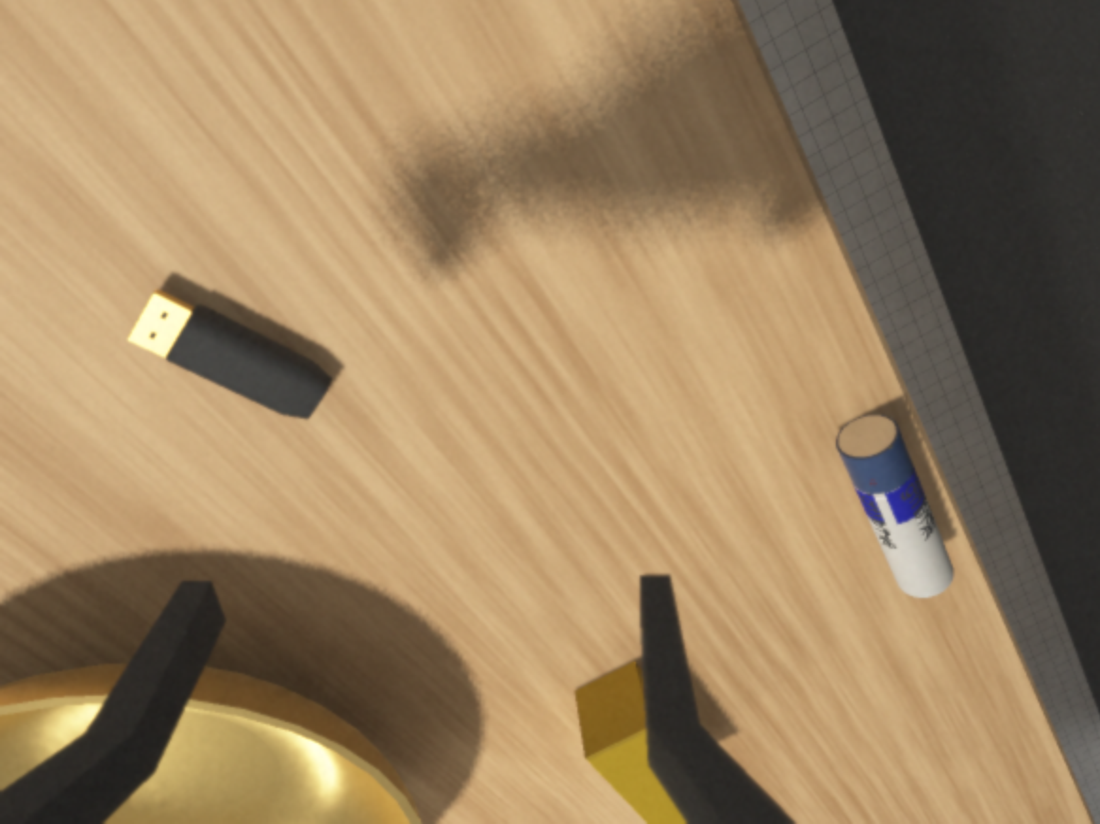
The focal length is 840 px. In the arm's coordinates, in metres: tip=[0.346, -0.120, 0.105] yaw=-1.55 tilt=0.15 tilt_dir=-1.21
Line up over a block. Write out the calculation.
Block: at (623, 741)
Going straight down, the gripper lands at: (437, 347)
Offset right in the image ≈ 0.043 m
Offset up in the image ≈ -0.130 m
Image right, in the arm's axes = (cos(yaw), sin(yaw)) = (cos(-1.55), sin(-1.55)) = (0.021, -1.000)
Image up, in the arm's axes = (-sin(yaw), cos(yaw)) = (1.000, 0.021)
Move = offset right · image right + offset up · image up = 0.043 · (0.021, -1.000) + (-0.130) · (1.000, 0.021) = (-0.129, -0.046) m
Target = tip + move = (0.346, -0.120) + (-0.129, -0.046) = (0.217, -0.166) m
Distance to move = √((-0.129)² + (-0.046)²) = 0.137 m
Already lined up (within 0.02 m)? 0.137 ≥ 0.02, so no
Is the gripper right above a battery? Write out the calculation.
Battery: at (895, 504)
Going straight down, the gripper lands at: (437, 347)
Offset right in the image ≈ 0.125 m
Offset up in the image ≈ -0.054 m
Image right, in the arm's axes = (cos(yaw), sin(yaw)) = (cos(-1.55), sin(-1.55)) = (0.021, -1.000)
Image up, in the arm's axes = (-sin(yaw), cos(yaw)) = (1.000, 0.021)
Move = offset right · image right + offset up · image up = 0.125 · (0.021, -1.000) + (-0.054) · (1.000, 0.021) = (-0.051, -0.126) m
Target = tip + move = (0.346, -0.120) + (-0.051, -0.126) = (0.295, -0.246) m
Distance to move = √((-0.051)² + (-0.126)²) = 0.136 m
Lined up (within 0.02 m)? 0.136 ≥ 0.02, so no
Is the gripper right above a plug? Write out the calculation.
Plug: at (231, 355)
Going straight down, the gripper lands at: (437, 347)
Offset right in the image ≈ -0.048 m
Offset up in the image ≈ 0.008 m
Image right, in the arm's axes = (cos(yaw), sin(yaw)) = (cos(-1.55), sin(-1.55)) = (0.021, -1.000)
Image up, in the arm's axes = (-sin(yaw), cos(yaw)) = (1.000, 0.021)
Move = offset right · image right + offset up · image up = -0.048 · (0.021, -1.000) + 0.008 · (1.000, 0.021) = (0.007, 0.048) m
Target = tip + move = (0.346, -0.120) + (0.007, 0.048) = (0.353, -0.072) m
Distance to move = √(0.007² + 0.048²) = 0.049 m
Lined up (within 0.02 m)? 0.049 ≥ 0.02, so no
